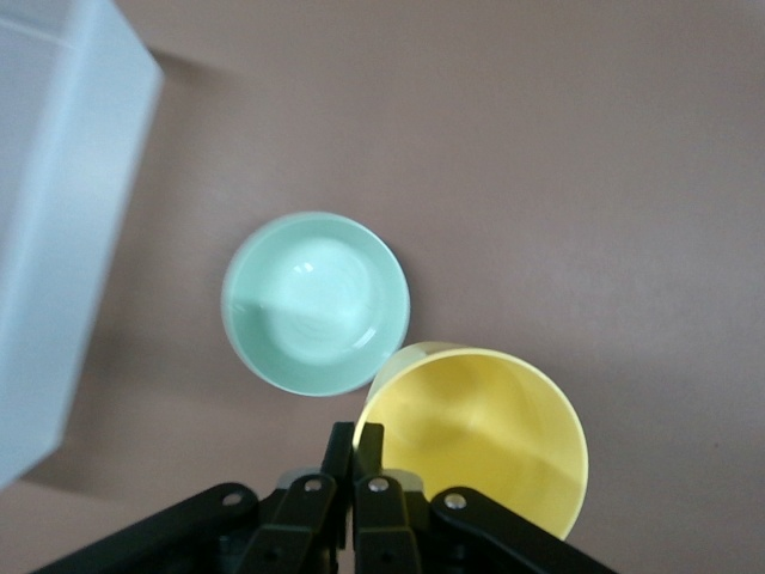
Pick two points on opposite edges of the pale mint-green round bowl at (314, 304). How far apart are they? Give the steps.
Actual size ≈ 12.0 cm
Edge pixels: (253, 370), (375, 235)
Size in pixels = sqrt((375 - 253)^2 + (370 - 235)^2) = 182 px
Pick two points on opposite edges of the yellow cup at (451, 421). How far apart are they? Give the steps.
Actual size ≈ 7.6 cm
Edge pixels: (368, 396), (587, 462)
Size in pixels = sqrt((587 - 368)^2 + (462 - 396)^2) = 229 px
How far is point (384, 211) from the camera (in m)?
0.348
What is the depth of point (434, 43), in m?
0.344
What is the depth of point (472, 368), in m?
0.219
